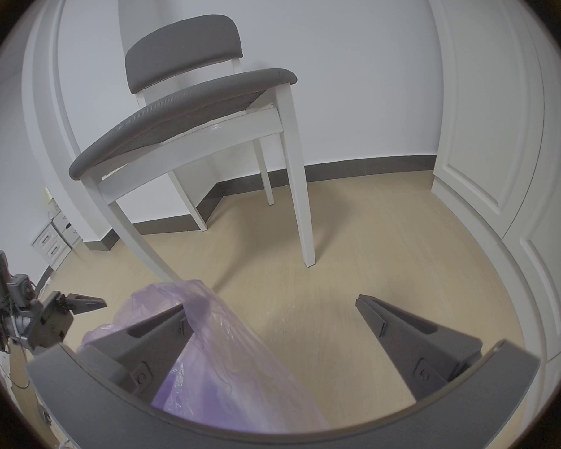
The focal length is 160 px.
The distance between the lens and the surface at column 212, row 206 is 78.4 centimeters.
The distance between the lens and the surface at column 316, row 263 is 43.5 centimeters.
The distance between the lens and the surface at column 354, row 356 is 24.6 centimeters.
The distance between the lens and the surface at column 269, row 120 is 20.5 centimeters.
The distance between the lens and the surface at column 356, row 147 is 66.8 centimeters.
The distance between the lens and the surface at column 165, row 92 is 42.4 centimeters.
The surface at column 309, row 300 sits 36.3 centimeters from the camera.
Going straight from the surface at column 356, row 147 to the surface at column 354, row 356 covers 78.2 centimeters.
